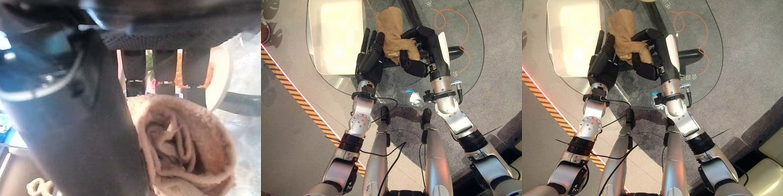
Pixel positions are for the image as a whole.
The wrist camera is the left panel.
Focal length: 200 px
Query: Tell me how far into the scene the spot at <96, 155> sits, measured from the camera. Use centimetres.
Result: approx. 6.2 cm
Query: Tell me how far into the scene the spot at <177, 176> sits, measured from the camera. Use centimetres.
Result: approx. 7.4 cm
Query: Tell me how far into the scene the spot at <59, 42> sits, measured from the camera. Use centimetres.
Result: approx. 5.0 cm
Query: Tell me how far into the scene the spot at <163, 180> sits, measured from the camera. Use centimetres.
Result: approx. 7.5 cm
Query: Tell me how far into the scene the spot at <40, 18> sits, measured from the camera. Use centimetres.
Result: approx. 5.0 cm
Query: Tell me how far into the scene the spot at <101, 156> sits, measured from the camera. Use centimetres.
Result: approx. 6.2 cm
